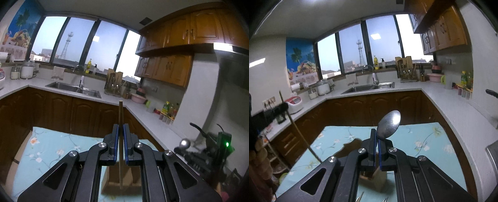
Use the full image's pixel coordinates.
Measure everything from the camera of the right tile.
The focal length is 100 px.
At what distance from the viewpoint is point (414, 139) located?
0.419 metres

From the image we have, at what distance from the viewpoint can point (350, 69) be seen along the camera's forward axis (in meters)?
1.893

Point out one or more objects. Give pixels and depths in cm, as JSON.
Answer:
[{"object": "counter", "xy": [454, 116], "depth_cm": 41.8}, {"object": "metal spoon", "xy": [390, 126], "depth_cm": 9.8}]

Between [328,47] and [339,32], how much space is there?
457 mm

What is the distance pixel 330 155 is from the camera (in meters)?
0.401

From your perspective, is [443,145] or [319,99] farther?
[319,99]

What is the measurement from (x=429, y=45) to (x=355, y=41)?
1432 millimetres

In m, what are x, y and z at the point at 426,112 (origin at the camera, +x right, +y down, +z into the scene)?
(0.544, 0.057, 0.908)

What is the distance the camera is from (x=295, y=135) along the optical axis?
0.803 metres

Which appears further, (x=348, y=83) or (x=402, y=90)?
(x=348, y=83)

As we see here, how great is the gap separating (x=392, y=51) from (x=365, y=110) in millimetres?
1230

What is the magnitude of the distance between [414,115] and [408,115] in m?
0.100

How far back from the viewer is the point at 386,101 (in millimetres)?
1238

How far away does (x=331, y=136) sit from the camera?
0.546 m

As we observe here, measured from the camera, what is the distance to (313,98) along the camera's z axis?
1559 millimetres

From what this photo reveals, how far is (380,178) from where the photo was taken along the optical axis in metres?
0.196

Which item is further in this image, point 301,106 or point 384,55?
point 384,55

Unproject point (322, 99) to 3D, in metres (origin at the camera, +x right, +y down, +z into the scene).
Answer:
(-0.887, -0.131, 1.425)
